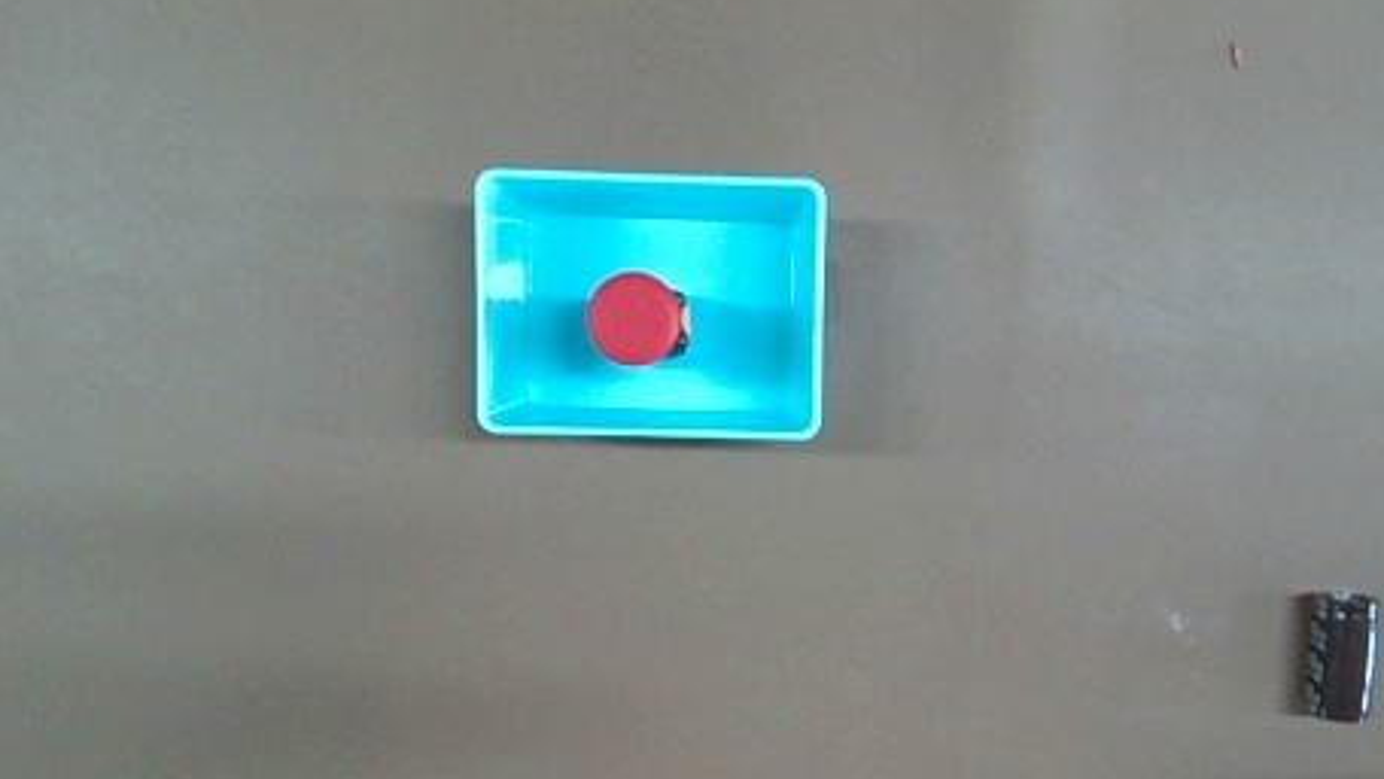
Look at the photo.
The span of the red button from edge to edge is four centimetres.
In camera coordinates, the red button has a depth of forty-eight centimetres.
